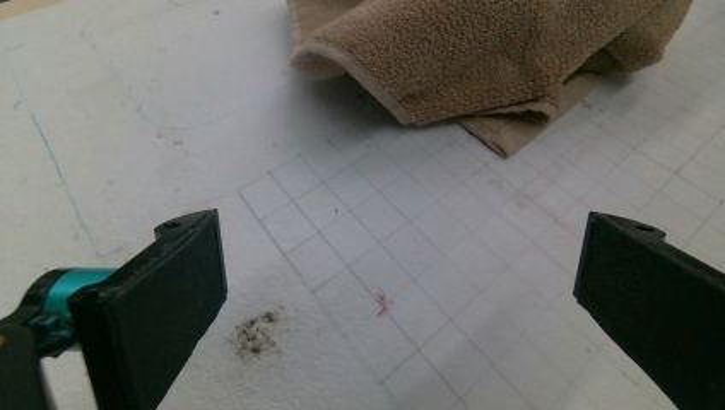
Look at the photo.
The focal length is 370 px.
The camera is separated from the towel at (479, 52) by 7.8 inches.
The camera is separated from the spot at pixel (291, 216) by 7.4 inches.
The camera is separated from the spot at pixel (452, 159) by 8.2 inches.
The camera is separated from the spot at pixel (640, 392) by 5.7 inches.
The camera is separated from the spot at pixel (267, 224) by 7.3 inches.
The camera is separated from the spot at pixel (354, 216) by 7.4 inches.
